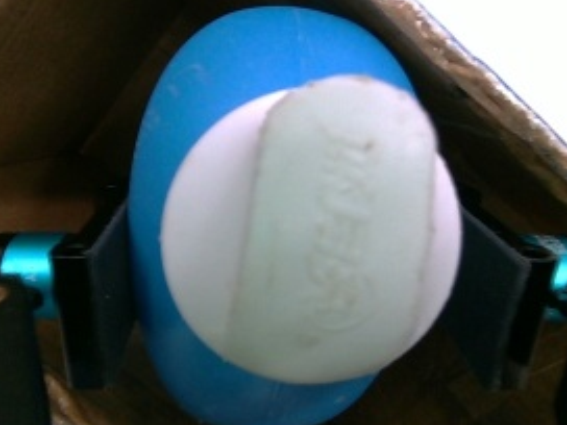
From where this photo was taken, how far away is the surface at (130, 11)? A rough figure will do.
Around 15 centimeters

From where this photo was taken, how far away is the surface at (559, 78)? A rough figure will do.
Around 24 centimeters

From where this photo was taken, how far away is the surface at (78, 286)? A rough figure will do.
Around 7 centimeters

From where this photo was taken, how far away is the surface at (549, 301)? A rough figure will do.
Around 8 centimeters

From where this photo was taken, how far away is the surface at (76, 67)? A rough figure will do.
Around 14 centimeters

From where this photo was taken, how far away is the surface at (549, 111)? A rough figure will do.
Around 25 centimeters

